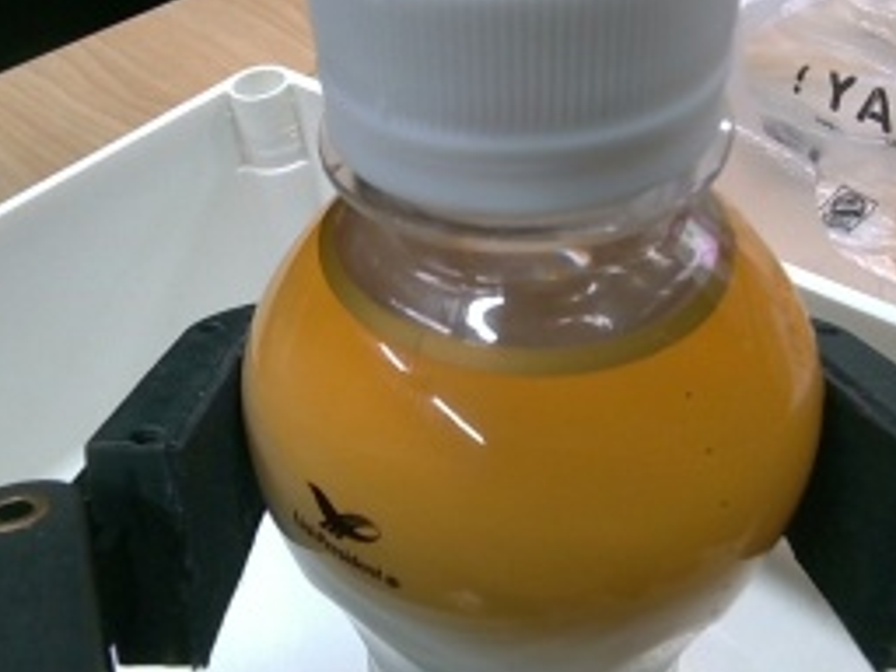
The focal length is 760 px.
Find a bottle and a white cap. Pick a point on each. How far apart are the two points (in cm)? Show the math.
Bottle: at (533, 369), depth ≈ 6.4 cm
White cap: at (523, 8), depth ≈ 5.0 cm
Offset in the image plane ≈ 2.5 cm
Depth offset = 6.4 - 5.0 = 1.4 cm
Straight-line distance = sqrt(offset in the image plane^2 + depth offset^2) = sqrt(2.5^2 + 1.4^2) = 2.9 cm
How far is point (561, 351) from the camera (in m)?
0.064
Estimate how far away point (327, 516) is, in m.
0.071
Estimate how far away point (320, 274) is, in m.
0.075
